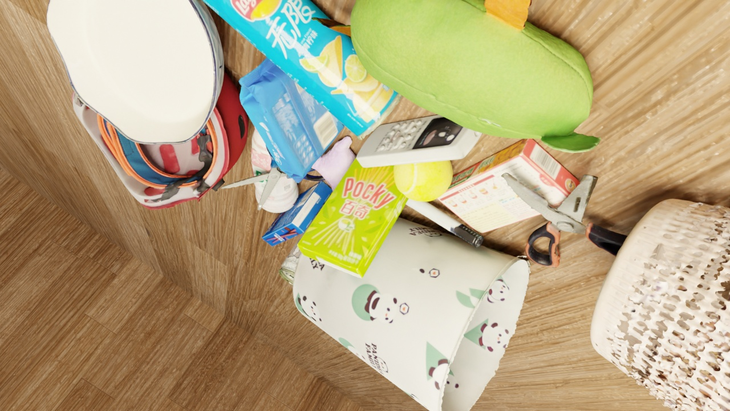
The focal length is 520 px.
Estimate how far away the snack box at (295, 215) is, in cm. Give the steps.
Edges: (324, 182), (271, 245)
Physical size across the view: about 13.4 cm
Size in pixels = sqrt((324 - 271)^2 + (245 - 182)^2) = 82 px
Distance = focal length * physical size / size in pixels = 520 * 13.4 / 82 = 85.0 cm
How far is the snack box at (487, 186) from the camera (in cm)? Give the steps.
Edges: (454, 214), (558, 161)
Physical size across the view: about 12.6 cm
Size in pixels = sqrt((558 - 454)^2 + (214 - 161)^2) = 117 px
Distance = focal length * physical size / size in pixels = 520 * 12.6 / 117 = 56.0 cm
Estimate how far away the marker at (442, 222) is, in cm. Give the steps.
Edges: (409, 199), (482, 243)
Physical size across the view: about 10.5 cm
Size in pixels = sqrt((482 - 409)^2 + (243 - 199)^2) = 85 px
Distance = focal length * physical size / size in pixels = 520 * 10.5 / 85 = 64.2 cm
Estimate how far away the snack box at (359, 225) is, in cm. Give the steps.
Edges: (392, 166), (332, 267)
Physical size across the view: about 13.9 cm
Size in pixels = sqrt((392 - 332)^2 + (267 - 166)^2) = 117 px
Distance = focal length * physical size / size in pixels = 520 * 13.9 / 117 = 61.8 cm
